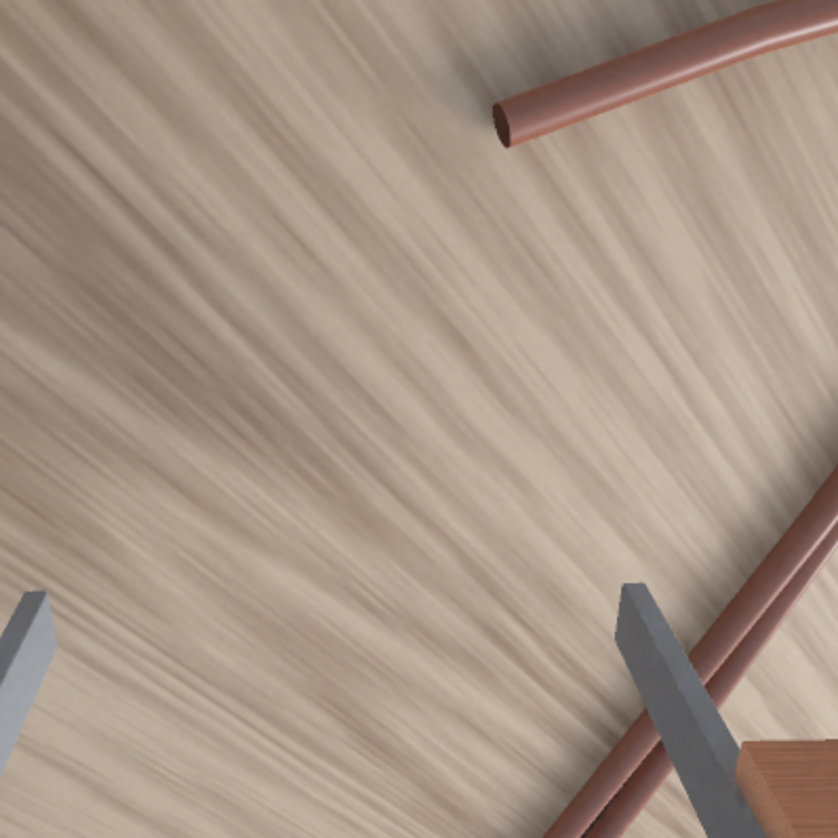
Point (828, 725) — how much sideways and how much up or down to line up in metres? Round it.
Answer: Right 0.12m, down 0.06m.
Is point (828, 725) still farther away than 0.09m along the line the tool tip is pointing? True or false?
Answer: False.
